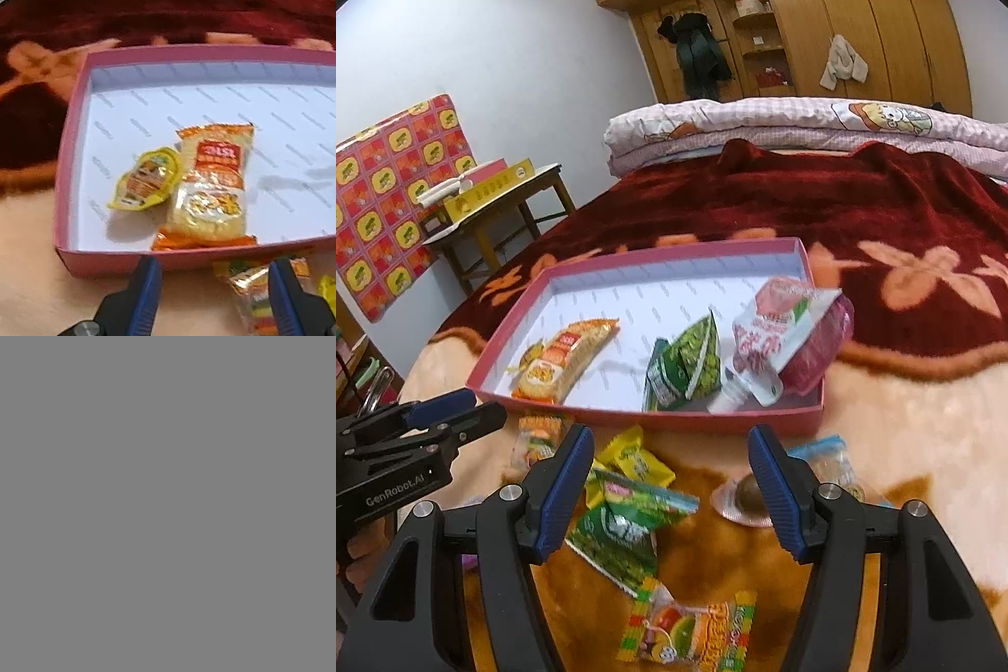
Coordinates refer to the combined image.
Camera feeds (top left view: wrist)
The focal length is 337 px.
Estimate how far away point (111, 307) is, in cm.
8.8
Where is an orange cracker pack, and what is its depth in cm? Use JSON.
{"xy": [212, 189], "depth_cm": 17.5}
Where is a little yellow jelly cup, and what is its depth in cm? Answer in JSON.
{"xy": [146, 178], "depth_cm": 17.8}
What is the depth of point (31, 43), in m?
0.320
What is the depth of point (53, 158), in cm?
21.4
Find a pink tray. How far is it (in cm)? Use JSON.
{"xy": [72, 145], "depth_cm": 18.8}
